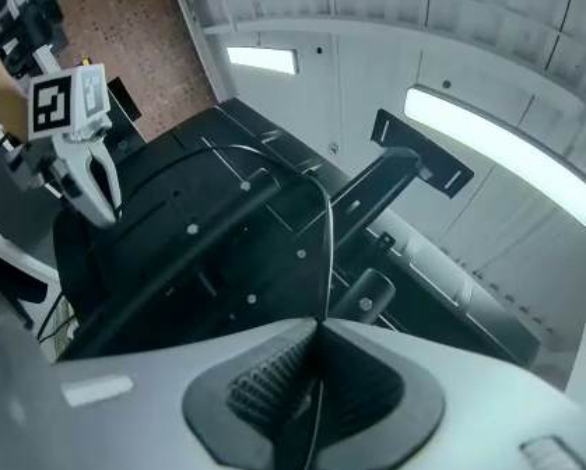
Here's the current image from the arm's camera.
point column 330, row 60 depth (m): 1.450
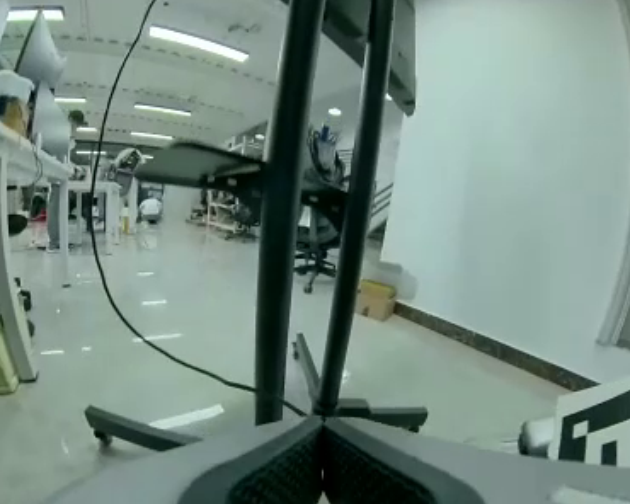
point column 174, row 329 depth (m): 1.057
